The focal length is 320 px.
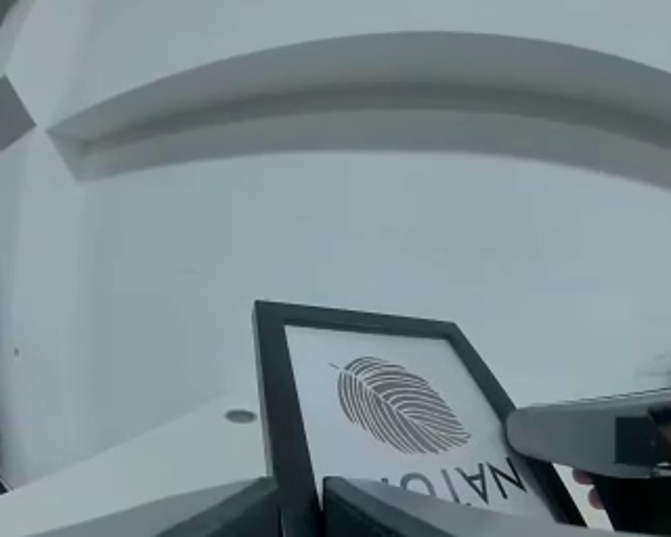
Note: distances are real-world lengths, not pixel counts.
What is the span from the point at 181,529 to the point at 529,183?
71.1 centimetres

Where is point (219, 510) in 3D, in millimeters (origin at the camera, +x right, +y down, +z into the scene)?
(-31, 66, 67)

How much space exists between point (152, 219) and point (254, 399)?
576 mm

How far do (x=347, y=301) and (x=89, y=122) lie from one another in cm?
95.7

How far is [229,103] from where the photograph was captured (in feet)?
2.54

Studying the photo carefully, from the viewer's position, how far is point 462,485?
12.7cm

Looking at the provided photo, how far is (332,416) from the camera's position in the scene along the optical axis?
0.433ft

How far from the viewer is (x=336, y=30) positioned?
0.53 metres

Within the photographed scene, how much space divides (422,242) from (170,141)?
0.73 metres

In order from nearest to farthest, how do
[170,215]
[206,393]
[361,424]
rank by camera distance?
1. [361,424]
2. [206,393]
3. [170,215]

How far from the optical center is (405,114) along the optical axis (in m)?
0.66

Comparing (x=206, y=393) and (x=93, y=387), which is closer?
(x=206, y=393)

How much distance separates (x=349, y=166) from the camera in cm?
67.6

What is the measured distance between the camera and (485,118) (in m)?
0.61

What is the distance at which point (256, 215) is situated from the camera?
720 millimetres

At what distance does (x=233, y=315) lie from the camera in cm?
70.9

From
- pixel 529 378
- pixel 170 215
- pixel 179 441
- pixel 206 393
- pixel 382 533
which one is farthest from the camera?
pixel 170 215

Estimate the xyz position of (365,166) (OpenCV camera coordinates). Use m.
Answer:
(0.065, -0.214, 0.667)

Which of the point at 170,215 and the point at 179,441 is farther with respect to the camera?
the point at 170,215

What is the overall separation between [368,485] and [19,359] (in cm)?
121.5

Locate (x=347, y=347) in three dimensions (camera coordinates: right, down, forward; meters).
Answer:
(0.007, 0.042, 0.164)

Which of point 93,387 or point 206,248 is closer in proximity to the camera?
point 206,248

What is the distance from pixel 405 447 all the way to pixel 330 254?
54.8cm
